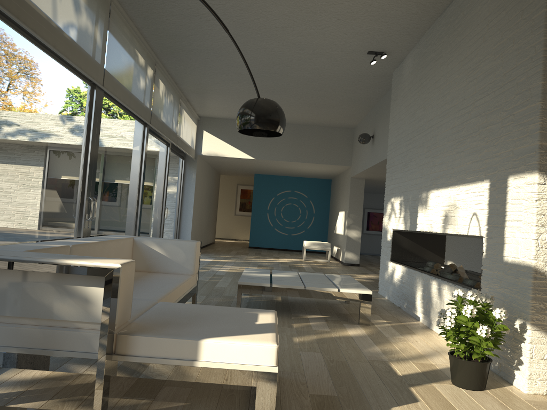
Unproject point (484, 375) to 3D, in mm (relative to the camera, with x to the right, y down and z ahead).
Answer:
(1206, 1009, 2705)

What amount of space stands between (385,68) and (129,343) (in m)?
5.47

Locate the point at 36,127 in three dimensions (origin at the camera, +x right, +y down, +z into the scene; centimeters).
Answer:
(-183, -55, 366)

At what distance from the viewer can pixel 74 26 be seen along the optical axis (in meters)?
4.03

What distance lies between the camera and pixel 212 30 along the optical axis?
557 cm

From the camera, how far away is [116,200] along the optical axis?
5.67m

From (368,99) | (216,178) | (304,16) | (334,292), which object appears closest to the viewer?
(334,292)

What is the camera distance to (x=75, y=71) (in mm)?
4244

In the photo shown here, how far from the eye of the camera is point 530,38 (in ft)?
9.73

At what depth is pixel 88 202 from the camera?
15.4 feet

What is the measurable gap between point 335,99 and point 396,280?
3.79m

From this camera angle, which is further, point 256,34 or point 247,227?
point 247,227

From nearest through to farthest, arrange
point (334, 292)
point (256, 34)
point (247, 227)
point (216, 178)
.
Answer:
1. point (334, 292)
2. point (256, 34)
3. point (216, 178)
4. point (247, 227)

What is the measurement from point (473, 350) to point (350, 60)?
4392 mm

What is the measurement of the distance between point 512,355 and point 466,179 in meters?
1.44

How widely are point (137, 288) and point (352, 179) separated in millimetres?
7941

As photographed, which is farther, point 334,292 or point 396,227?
point 396,227

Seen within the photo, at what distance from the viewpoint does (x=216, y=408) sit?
2.19 meters

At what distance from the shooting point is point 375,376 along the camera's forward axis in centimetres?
284

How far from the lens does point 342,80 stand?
281 inches

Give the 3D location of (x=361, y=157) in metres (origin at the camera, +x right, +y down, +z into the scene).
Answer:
(1.74, -0.82, 9.40)

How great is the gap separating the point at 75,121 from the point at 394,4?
3.22 meters

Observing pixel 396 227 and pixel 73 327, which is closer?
pixel 73 327
